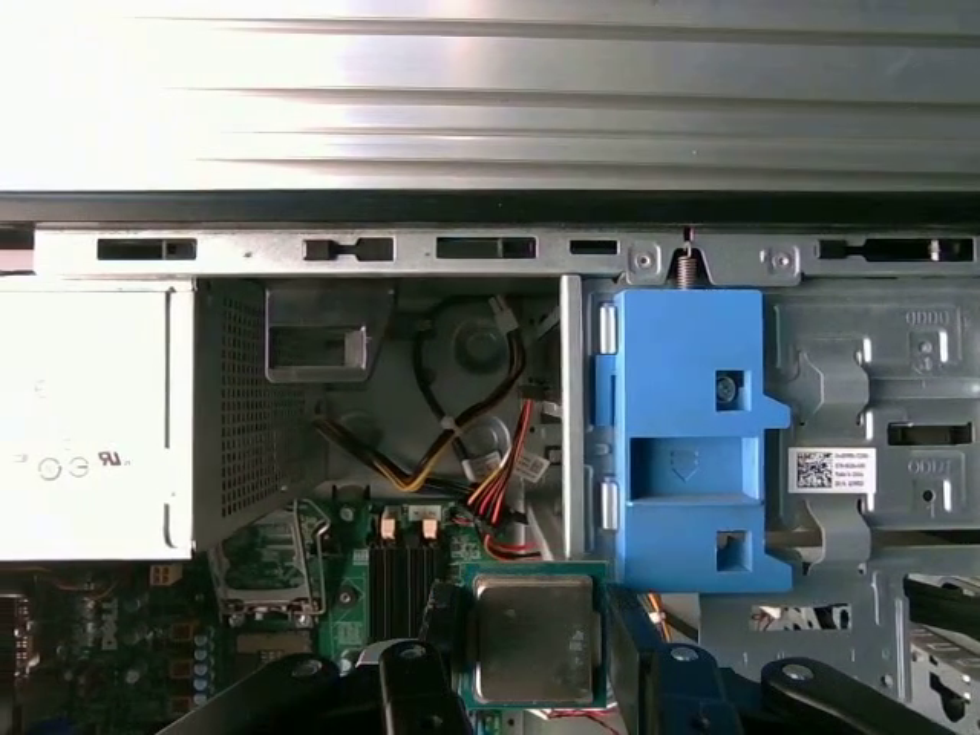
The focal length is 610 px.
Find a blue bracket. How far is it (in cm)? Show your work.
Pixel: (685, 406)
Opposite edges: (690, 291), (693, 591)
Apparent size = sqrt((693 - 690)^2 + (591 - 291)^2) = 300 px
True size: about 8.1 cm
Depth = focal length * true size / apparent size = 610 * 8.1 / 300 = 16.5 cm
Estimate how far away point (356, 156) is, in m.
0.334
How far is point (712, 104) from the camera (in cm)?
33.6
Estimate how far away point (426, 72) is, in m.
0.336
